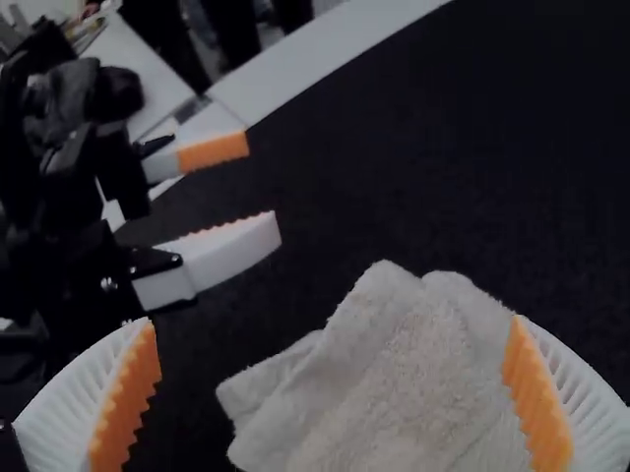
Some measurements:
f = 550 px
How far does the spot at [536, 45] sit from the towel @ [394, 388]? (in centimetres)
29.6 centimetres

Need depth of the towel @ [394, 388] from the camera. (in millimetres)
191 millimetres

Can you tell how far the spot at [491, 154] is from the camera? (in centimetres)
29.9 centimetres

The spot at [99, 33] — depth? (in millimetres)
1624 millimetres

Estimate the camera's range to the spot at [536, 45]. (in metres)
0.356 metres

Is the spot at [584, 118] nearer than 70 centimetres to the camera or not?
yes

